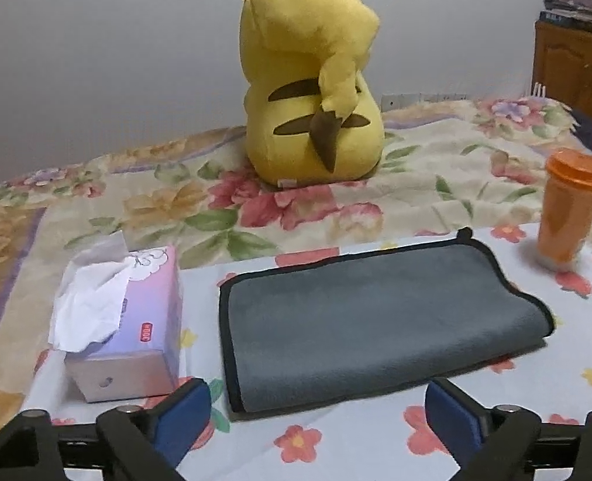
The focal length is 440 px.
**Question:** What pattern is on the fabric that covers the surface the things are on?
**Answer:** The fabric has a floral pattern.

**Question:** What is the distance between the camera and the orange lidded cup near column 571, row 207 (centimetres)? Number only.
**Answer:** 40.5

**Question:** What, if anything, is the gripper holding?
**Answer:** The gripper is not holding anything.

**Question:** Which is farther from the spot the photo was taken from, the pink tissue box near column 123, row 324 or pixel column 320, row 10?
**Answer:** pixel column 320, row 10

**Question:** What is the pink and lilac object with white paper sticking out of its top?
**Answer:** It is a box of tissues.

